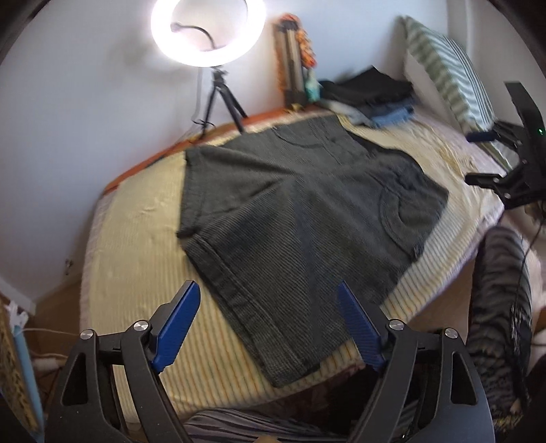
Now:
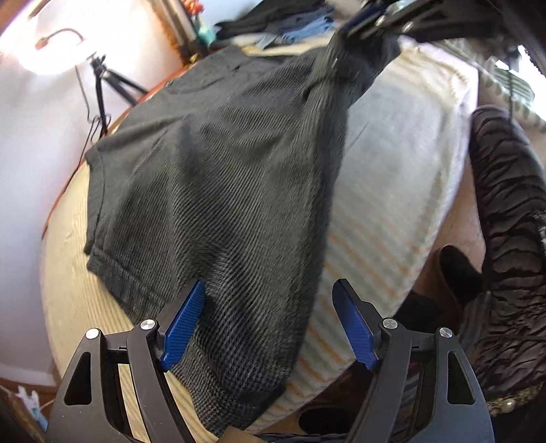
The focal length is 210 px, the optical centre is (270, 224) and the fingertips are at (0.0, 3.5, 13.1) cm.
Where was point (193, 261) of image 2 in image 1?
[282, 279]
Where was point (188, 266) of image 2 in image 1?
[278, 281]
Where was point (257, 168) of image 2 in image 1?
[338, 238]
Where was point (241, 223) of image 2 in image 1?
[321, 269]
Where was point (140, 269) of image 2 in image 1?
[239, 268]
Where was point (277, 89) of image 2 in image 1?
[366, 186]
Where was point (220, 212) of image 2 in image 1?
[309, 256]
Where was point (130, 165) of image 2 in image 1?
[236, 185]
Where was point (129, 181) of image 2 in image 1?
[245, 203]
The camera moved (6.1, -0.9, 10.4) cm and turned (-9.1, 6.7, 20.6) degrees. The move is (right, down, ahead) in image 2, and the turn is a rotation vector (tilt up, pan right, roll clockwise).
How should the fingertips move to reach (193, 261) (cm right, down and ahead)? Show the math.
Same point in image 1: (282, 279)
Lens distortion: too large to triangulate
Estimated depth: about 12.7 cm
Right of the camera: about -5.0 cm
Down from the camera: about 2.3 cm
Offset = (right, down, depth) - fingertips = (-5.0, 2.3, 12.7) - (0.0, 3.5, 13.1) = (-5.0, -1.2, -0.4) cm
Would closing now pinch that exact spot? maybe
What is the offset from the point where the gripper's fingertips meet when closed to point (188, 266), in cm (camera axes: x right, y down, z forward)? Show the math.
Same point in image 1: (278, 281)
Lens distortion: too large to triangulate
Estimated depth: about 12.5 cm
Right of the camera: about -5.2 cm
Down from the camera: about 2.6 cm
Offset = (right, down, depth) - fingertips = (-5.2, 2.6, 12.5) - (0.0, 3.5, 13.1) = (-5.2, -0.9, -0.6) cm
Would closing now pinch that exact spot? no
